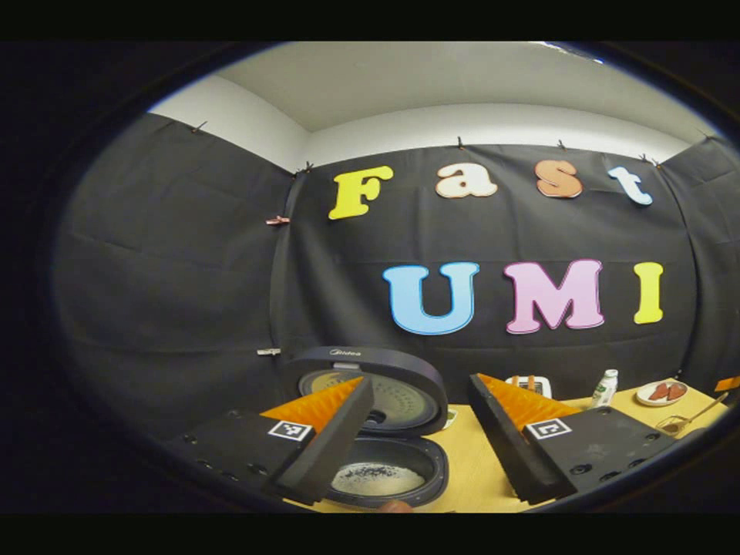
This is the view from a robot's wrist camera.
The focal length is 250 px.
Input: which one closer to camera, pixel column 250, row 294 or the dark round rice cooker @ column 381, row 431?
A: pixel column 250, row 294
B: the dark round rice cooker @ column 381, row 431
Output: B
Input: Compared with pixel column 553, row 193, is pixel column 385, row 139 farther from the camera?
A: No
B: Yes
Output: B
Input: Out of pixel column 348, row 255 and pixel column 349, row 374, which is closer in?
A: pixel column 348, row 255
B: pixel column 349, row 374
Output: B
Input: What distance is pixel column 284, row 182 from the camera at?
A: 1.620 m
B: 1.127 m
Output: B
Input: Please report the distance between the lens and pixel column 332, row 443.
A: 0.165 m
B: 0.079 m
Output: B
